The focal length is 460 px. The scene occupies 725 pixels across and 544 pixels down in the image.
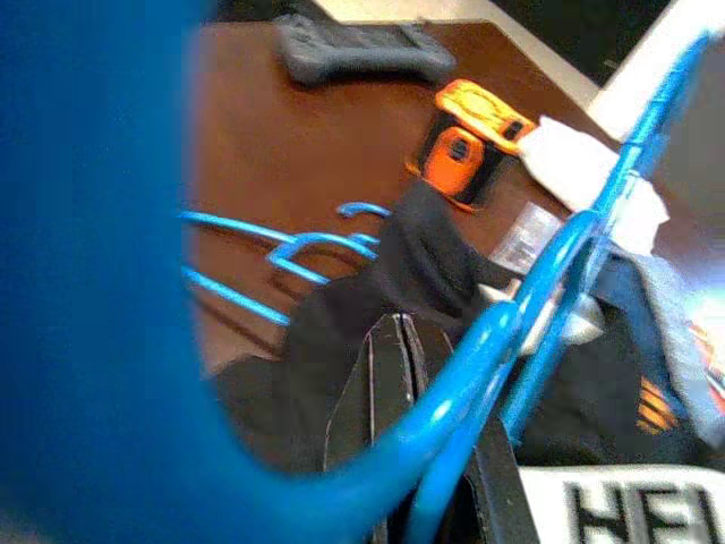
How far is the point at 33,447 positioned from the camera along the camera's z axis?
9.3 cm

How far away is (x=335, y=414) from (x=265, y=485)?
0.02m

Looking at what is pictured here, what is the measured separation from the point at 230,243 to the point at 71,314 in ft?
0.82

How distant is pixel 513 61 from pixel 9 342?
72.1 centimetres

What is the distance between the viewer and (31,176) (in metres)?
0.09

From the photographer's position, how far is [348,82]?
511mm

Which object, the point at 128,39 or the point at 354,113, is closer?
the point at 128,39

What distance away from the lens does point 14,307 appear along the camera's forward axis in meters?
0.09

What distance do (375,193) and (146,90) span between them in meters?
0.32

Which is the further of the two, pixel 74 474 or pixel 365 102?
pixel 365 102

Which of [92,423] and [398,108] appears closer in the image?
[92,423]

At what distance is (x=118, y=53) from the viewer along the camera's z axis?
94 millimetres

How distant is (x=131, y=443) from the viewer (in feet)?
0.29

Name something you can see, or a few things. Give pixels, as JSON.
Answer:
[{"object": "blue hanger", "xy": [531, 305]}]

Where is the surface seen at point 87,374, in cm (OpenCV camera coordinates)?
(-5.4, 2.2, 8.9)

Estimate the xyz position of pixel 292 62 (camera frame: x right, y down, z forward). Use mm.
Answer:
(-69, -206, 463)

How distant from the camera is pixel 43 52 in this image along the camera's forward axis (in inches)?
3.68

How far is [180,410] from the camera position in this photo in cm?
8.9
